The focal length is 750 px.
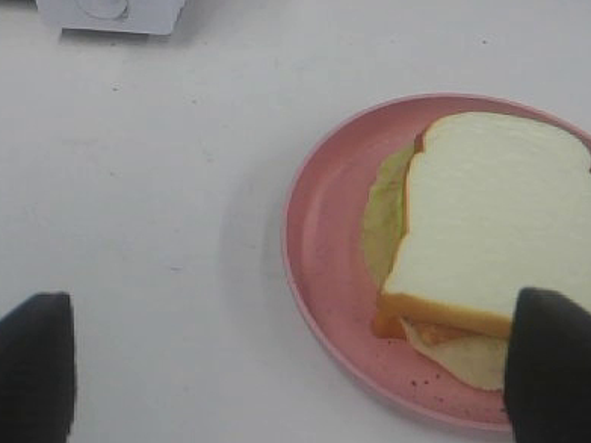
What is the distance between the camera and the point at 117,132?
48.6cm

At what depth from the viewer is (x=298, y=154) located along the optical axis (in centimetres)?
47.5

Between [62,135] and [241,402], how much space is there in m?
0.217

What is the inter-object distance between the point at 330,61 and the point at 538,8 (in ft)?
0.570

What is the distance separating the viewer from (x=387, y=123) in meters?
0.460

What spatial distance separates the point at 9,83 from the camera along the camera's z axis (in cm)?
51.2

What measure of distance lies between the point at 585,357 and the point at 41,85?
1.566 feet

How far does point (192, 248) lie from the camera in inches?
16.97

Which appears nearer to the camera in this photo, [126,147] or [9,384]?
[9,384]

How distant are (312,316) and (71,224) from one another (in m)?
0.157

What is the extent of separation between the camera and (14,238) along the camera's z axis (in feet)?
1.426

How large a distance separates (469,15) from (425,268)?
10.82 inches

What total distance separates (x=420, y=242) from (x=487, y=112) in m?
0.100

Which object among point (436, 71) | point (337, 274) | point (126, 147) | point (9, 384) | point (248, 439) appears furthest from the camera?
point (436, 71)

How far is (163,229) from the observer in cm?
43.9

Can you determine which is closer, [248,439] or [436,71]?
[248,439]

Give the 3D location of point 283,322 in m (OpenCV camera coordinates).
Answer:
(-0.006, 0.053, 0.404)

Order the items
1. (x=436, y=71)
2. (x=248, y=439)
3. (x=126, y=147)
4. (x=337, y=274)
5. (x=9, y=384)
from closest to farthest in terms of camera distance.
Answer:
(x=9, y=384)
(x=248, y=439)
(x=337, y=274)
(x=126, y=147)
(x=436, y=71)

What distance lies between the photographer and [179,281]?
418 mm

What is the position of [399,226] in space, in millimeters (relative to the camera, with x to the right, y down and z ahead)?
(53, 2, 384)

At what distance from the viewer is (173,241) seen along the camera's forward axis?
0.434 meters

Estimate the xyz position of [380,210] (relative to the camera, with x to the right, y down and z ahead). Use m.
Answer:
(0.047, -0.006, 0.416)
